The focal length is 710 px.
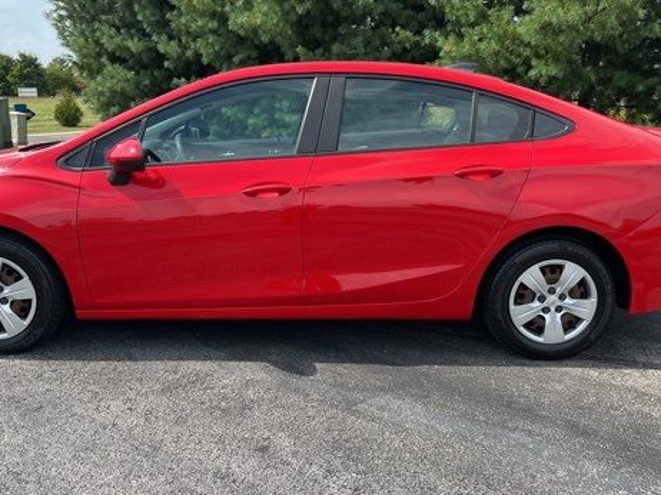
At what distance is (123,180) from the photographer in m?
3.77

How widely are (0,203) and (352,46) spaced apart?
377 inches

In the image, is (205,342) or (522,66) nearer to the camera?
(205,342)

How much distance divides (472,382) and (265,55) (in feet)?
35.8

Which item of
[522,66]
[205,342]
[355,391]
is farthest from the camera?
[522,66]

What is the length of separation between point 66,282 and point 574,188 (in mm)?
2800

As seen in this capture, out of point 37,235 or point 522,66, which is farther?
point 522,66

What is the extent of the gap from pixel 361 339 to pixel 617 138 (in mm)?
1825

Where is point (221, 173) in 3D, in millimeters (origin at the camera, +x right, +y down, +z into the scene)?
(-588, -395, 3797)

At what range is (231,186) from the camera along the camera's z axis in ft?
12.4

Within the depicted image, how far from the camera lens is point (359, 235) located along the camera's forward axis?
381 centimetres

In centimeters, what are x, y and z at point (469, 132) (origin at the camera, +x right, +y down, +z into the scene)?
(75, -62, 391)

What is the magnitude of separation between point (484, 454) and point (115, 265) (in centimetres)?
214

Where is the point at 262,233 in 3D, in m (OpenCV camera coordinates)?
(-0.36, -0.07, 3.78)

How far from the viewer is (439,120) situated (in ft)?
13.0

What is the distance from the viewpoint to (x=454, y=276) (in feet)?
12.8

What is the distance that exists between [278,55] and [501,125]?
33.4 feet

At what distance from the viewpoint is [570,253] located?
388cm

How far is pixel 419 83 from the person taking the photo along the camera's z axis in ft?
13.0

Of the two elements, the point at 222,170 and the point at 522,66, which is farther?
the point at 522,66

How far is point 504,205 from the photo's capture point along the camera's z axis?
381 cm

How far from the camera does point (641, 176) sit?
3861mm

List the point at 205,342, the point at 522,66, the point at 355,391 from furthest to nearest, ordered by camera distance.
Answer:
the point at 522,66 > the point at 205,342 > the point at 355,391
